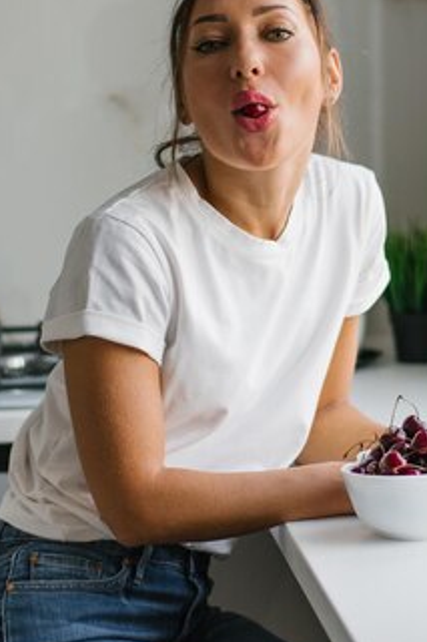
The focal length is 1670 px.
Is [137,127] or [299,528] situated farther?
[137,127]

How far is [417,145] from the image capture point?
2.61m

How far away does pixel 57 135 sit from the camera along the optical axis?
2.55m

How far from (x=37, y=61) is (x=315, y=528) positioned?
127 cm

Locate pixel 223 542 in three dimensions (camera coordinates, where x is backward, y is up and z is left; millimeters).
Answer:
(-1551, -205, -9)

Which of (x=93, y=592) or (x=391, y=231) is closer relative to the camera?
(x=93, y=592)

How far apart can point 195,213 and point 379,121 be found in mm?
1122

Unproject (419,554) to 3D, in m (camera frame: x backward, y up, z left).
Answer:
(-1.37, -0.19, -0.17)

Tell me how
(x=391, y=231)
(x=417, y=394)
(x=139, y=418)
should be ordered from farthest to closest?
1. (x=391, y=231)
2. (x=417, y=394)
3. (x=139, y=418)

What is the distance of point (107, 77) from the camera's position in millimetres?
2545

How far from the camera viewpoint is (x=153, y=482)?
55.7 inches

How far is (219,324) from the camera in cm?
151

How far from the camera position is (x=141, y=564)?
148 cm

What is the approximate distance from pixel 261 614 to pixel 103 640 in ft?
1.83

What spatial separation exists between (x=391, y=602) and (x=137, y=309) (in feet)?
1.17

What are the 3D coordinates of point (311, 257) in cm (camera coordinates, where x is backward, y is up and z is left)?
(-161, 6, -9)

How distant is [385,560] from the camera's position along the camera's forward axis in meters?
1.36

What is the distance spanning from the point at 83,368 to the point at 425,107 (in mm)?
1315

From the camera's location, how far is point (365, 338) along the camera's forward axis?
2.62 metres

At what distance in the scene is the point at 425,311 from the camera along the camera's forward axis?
2370 millimetres

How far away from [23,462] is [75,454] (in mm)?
87

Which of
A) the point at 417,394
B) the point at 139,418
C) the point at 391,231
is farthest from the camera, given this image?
the point at 391,231

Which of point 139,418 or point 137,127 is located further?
point 137,127
